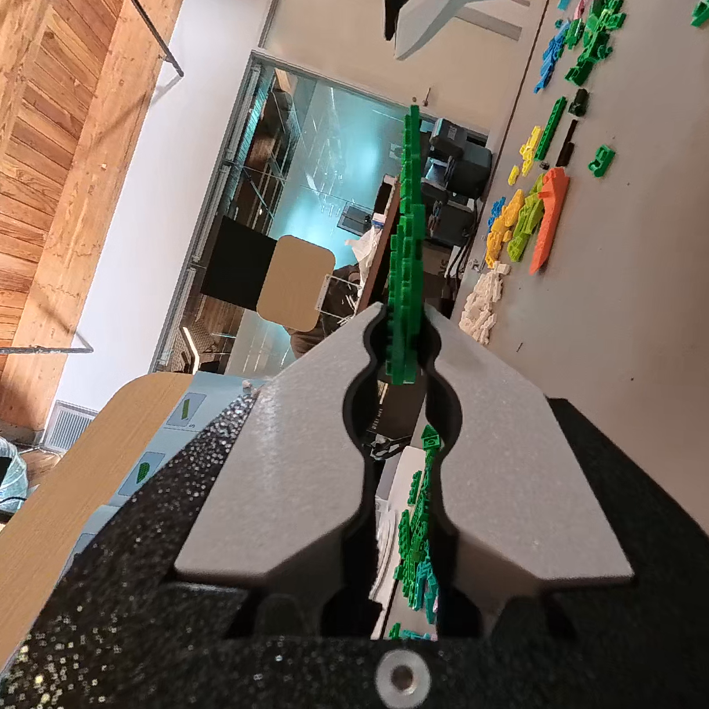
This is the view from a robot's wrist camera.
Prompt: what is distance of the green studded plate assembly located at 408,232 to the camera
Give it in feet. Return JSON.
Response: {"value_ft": 0.4}

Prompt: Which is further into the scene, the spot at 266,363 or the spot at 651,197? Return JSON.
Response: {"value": "spot at 266,363"}

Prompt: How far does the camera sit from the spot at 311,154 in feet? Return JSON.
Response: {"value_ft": 13.7}

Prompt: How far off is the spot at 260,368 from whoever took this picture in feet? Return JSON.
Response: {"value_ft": 13.6}

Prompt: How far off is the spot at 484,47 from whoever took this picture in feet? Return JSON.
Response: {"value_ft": 13.4}

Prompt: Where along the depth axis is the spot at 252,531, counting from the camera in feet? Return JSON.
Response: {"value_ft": 0.2}

